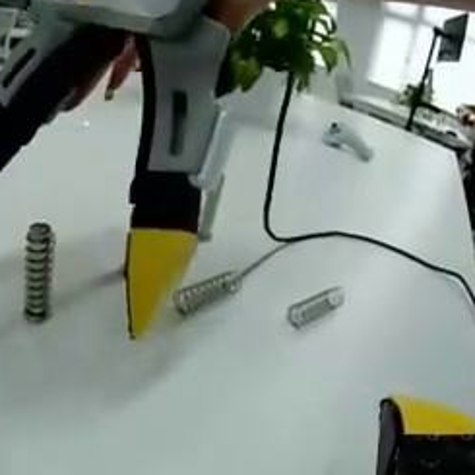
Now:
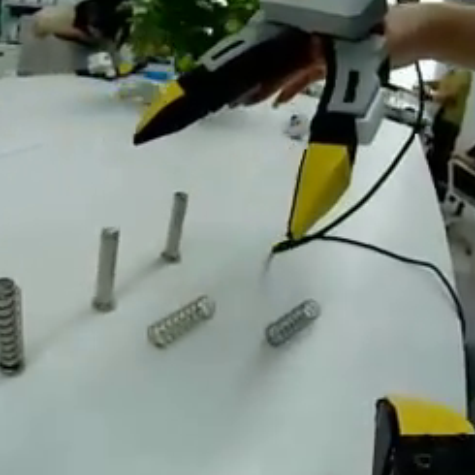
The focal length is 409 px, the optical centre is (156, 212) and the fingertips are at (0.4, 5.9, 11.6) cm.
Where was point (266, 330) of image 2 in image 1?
[289, 310]
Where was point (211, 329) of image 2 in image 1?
[235, 304]
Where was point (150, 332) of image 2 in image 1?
[175, 297]
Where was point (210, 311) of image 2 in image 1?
[235, 286]
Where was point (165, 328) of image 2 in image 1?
[190, 295]
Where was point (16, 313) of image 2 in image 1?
[49, 259]
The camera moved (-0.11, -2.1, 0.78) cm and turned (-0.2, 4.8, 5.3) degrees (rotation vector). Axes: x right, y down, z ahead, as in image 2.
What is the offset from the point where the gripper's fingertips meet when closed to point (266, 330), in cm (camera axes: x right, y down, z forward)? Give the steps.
Same point in image 1: (289, 310)
Lens distortion: noticeable, but triangulation still works here
Corrected for the turn = (289, 310) rotated by (0.2, -4.8, -5.3) degrees = (260, 295)
Disparity in y = 295 − 330 = -35 px
Pixels from centre = 295 − 212 = 83 px
Depth = (focal length × move down − pixels from centre × move ahead) / disparity = (409 × (-2.1) − 83 × 0.78) / (-35) = (-858.9 − 64.74) / (-35) = -923.64 / (-35) = 26.4 cm
Right of the camera ≈ 7.5 cm
Down from the camera ≈ 8.1 cm
Offset = (right, down, depth) − fingertips = (7.5, 8.1, 26.4) − (0.4, 5.9, 11.6) = (7.1, 2.2, 14.8) cm
Between the fingers? no
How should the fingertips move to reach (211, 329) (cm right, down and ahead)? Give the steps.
Same point in image 1: (235, 304)
Lens distortion: small
Corrected for the turn = (235, 304) rotated by (0.2, -4.8, -5.3) degrees = (208, 295)
Disparity in y = 295 − 329 = -34 px
Pixels from centre = 295 − 212 = 83 px
Depth = (focal length × move down − pixels from centre × move ahead) / disparity = (409 × (-2.1) − 83 × 0.78) / (-34) = (-858.9 − 64.74) / (-34) = -923.64 / (-34) = 27.2 cm
Right of the camera ≈ 3.8 cm
Down from the camera ≈ 8.1 cm
Offset = (right, down, depth) − fingertips = (3.8, 8.1, 27.2) − (0.4, 5.9, 11.6) = (3.4, 2.2, 15.6) cm
Between the fingers? no
